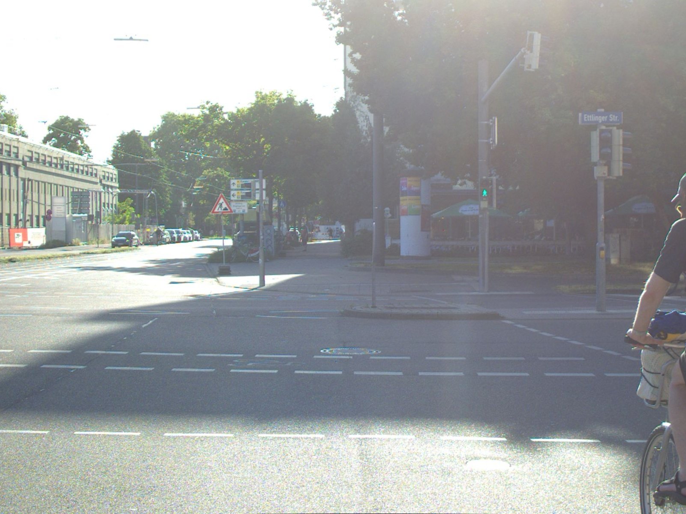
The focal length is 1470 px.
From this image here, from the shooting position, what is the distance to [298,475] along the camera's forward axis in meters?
9.55

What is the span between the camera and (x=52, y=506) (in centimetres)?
836

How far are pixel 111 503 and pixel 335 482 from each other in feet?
4.91

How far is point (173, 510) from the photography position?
828 centimetres

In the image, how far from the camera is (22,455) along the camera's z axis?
10223 millimetres

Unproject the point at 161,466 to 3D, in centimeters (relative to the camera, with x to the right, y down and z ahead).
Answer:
(-120, 138, 975)

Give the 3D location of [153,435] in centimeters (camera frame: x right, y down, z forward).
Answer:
(-146, 137, 1136)

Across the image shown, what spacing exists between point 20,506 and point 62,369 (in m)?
7.89

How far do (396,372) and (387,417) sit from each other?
3898 mm

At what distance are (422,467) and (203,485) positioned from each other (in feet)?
5.17

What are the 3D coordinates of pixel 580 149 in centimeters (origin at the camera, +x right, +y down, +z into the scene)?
(719, -325, 4443)

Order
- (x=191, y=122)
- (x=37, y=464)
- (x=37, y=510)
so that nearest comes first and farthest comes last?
(x=37, y=510), (x=37, y=464), (x=191, y=122)

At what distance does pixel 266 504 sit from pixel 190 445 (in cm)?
233

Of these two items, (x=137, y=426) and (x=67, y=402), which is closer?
(x=137, y=426)

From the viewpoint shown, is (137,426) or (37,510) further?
(137,426)

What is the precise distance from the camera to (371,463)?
10.0m

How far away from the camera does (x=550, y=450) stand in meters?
10.8

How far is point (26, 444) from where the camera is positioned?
1061cm

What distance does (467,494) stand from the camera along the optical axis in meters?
8.89

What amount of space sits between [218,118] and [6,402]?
214 ft

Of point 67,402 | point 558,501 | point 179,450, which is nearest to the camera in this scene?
point 558,501

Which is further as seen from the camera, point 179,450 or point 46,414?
point 46,414

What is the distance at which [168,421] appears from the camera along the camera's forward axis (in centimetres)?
1205
